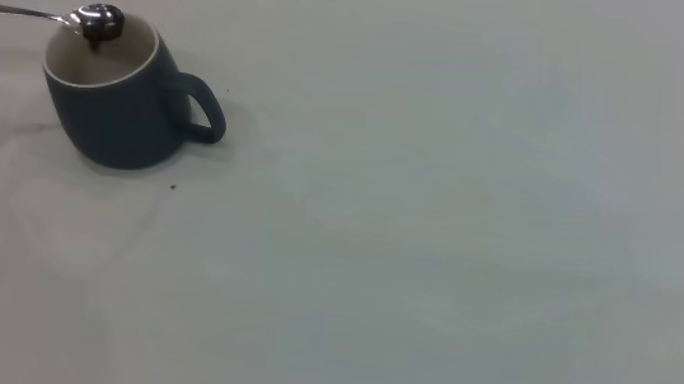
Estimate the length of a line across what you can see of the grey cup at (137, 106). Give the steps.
Actual span: about 8.9 cm
Edge pixels: (114, 40), (157, 163)
Span in pixels = sqrt((157 - 114)^2 + (163 - 40)^2) = 130 px
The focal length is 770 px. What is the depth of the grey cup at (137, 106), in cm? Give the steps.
Depth = focal length * actual span / span in pixels = 770 * 8.9 / 130 = 52.7 cm
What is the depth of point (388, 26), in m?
0.661
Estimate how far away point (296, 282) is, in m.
0.532
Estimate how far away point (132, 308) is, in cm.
52.2
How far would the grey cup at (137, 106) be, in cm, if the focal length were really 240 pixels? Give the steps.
Depth = focal length * actual span / span in pixels = 240 * 8.9 / 130 = 16.4 cm
